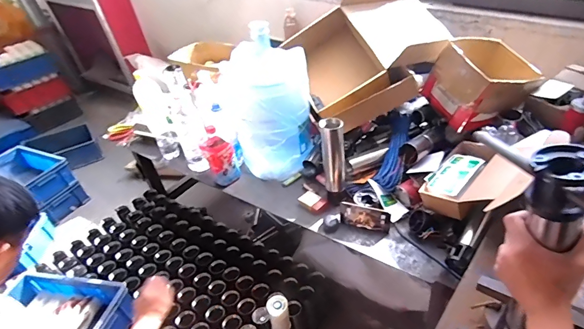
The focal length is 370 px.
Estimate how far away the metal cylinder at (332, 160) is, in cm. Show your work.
Edges: (330, 117), (335, 194)
Physical span ≈ 24.2 cm
Span in pixels = √((335 - 330)² + (194 - 117)²) = 77 px
Distance = focal length · physical span / span in pixels = 370 · 24.2 / 77 = 116.3 cm
